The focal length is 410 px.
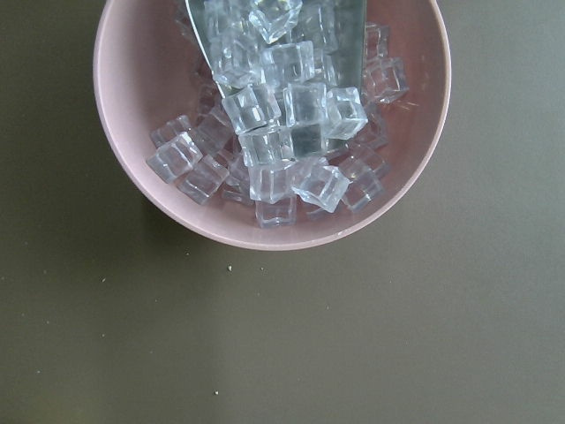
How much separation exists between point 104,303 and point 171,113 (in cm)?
15.7

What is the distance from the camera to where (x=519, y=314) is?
33.6 cm

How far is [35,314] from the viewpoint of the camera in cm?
31.8

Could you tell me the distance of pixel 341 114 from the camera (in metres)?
0.229

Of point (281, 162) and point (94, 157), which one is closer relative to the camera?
point (281, 162)

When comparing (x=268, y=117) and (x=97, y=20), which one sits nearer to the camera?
(x=268, y=117)

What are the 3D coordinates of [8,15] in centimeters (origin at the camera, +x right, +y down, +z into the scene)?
(-21.4, -15.2, 31.5)

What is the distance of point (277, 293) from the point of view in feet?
1.072

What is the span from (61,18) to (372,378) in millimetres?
377

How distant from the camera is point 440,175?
13.06 inches

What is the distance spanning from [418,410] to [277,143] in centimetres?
25.0

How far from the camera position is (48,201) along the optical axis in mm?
318

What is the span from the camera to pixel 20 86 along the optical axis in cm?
31.6

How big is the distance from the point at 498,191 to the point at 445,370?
0.502 feet

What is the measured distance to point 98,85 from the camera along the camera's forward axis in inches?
8.77

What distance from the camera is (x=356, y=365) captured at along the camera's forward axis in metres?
0.330

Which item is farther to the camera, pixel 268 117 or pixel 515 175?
pixel 515 175

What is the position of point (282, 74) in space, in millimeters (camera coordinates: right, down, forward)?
(-1, -77, 232)

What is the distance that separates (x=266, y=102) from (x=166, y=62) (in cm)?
9.8

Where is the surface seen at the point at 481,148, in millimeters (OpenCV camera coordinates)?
(161, -50, 333)

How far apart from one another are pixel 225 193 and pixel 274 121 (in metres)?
0.072
